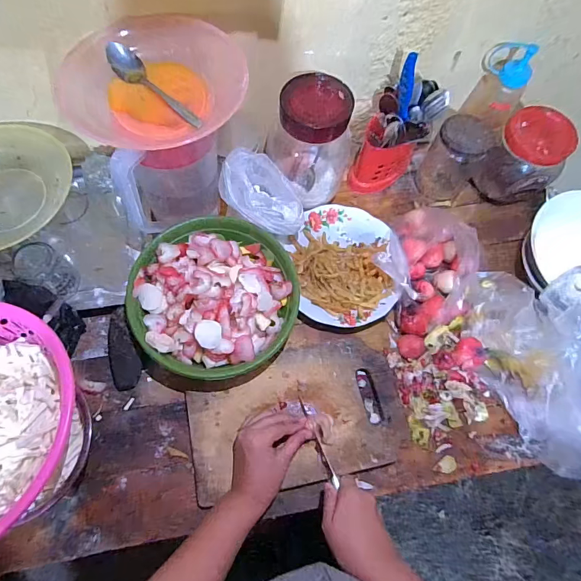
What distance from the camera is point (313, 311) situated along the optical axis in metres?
0.616

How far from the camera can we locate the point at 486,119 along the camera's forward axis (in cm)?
70.4

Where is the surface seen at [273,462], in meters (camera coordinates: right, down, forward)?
(-0.022, 0.210, 0.487)

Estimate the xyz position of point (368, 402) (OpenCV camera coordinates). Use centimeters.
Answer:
(11.2, 16.5, 59.3)

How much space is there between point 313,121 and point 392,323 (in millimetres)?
329

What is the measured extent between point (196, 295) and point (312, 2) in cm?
42.1

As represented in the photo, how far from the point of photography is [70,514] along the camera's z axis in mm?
503

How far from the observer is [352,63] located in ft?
2.022

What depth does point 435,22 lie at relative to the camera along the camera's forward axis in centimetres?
58.2

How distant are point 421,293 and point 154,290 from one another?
1.360 ft

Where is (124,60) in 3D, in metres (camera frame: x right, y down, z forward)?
(-0.209, -0.289, 0.478)

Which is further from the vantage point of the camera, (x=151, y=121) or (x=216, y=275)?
(x=216, y=275)

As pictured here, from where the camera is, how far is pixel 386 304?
2.043 ft

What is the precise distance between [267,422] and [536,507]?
4.140 ft

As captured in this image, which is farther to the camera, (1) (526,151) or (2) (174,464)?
(1) (526,151)

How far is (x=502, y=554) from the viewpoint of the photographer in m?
1.267

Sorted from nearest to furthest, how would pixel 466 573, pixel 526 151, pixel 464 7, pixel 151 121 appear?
1. pixel 151 121
2. pixel 464 7
3. pixel 526 151
4. pixel 466 573

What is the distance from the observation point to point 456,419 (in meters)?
0.595

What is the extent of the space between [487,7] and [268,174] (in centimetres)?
39.2

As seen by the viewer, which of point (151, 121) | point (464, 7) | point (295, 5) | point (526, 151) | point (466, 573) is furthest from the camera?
point (466, 573)

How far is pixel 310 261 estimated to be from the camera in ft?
2.118

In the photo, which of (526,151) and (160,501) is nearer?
(160,501)
